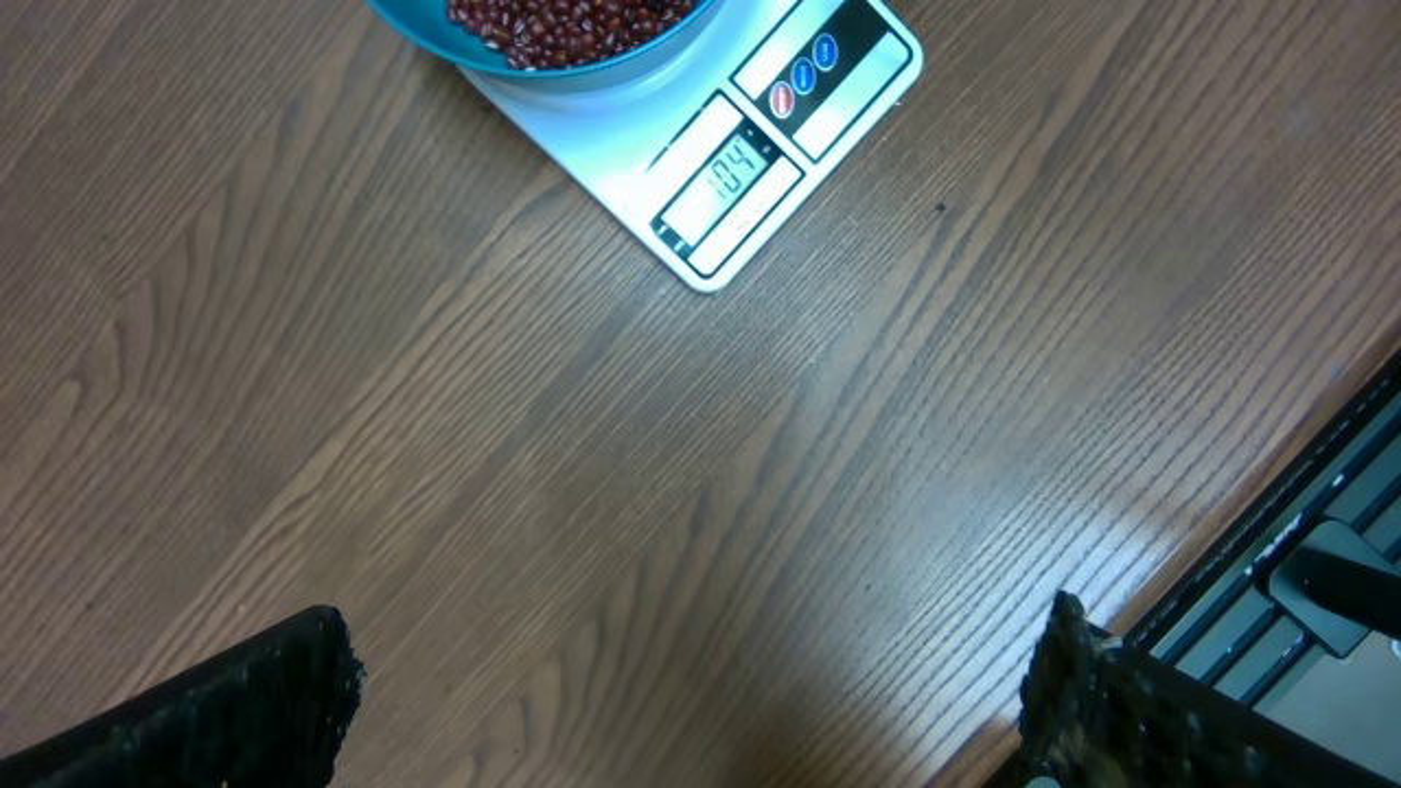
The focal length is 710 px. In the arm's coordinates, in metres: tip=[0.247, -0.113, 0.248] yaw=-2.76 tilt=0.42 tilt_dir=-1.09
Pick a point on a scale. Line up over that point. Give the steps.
Scale: at (703, 143)
Going straight down, the gripper lands at: (725, 445)
Gap right in the image ≈ -0.011 m
Gap up in the image ≈ 0.141 m
Image right, in the arm's axes = (cos(yaw), sin(yaw)) = (cos(-2.76), sin(-2.76)) = (-0.928, -0.372)
Image up, in the arm's axes = (-sin(yaw), cos(yaw)) = (0.372, -0.928)
Move = gap right * image right + gap up * image up = -0.011 * (-0.928, -0.372) + 0.141 * (0.372, -0.928) = (0.063, -0.127) m
Goal = tip + move = (0.247, -0.113) + (0.063, -0.127) = (0.310, -0.240) m
Distance to move = sqrt(0.063^2 + (-0.127)^2) = 0.142 m
Lined up before the move (within 0.02 m)? 0.142 >= 0.02, so no
